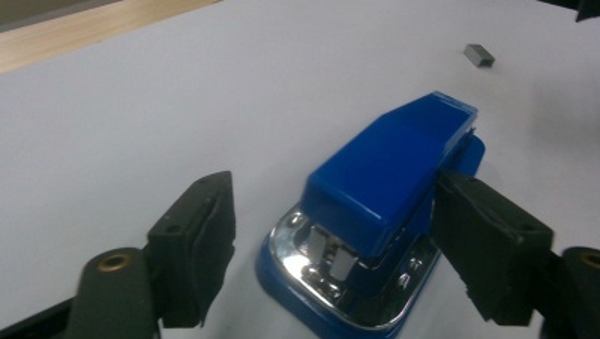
depth of the spot at pixel [399, 254]
That's 115 mm.
Tell me how far into the scene the spot at pixel [446, 117] sits, measured from the camera.
The depth is 128 mm.
What's the distance to the spot at pixel [572, 198] from the camera position?
It's roughly 170 mm from the lens.
Depth reading at the spot at pixel [350, 122]?
Estimated at 195 mm.
